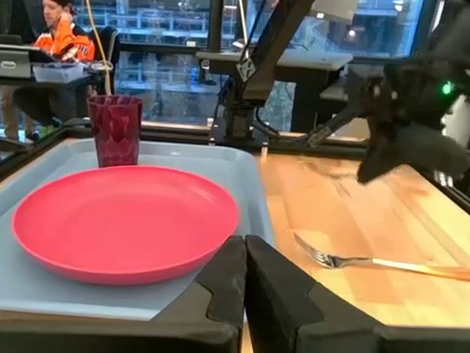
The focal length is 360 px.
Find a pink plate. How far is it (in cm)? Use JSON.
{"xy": [129, 224], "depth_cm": 46.4}
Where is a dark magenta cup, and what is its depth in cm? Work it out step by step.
Pixel: (113, 110)
Edge pixels: (93, 131), (139, 131)
Size in pixels = 139 − 93 = 46 px
Actual size ≈ 7.5 cm
Depth = focal length × actual size / size in pixels = 360 × 7.5 / 46 = 58.7 cm
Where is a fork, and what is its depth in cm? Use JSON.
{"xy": [330, 261], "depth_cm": 42.0}
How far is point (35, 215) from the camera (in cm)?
42.3
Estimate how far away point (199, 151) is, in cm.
70.5
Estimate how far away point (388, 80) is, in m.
0.395
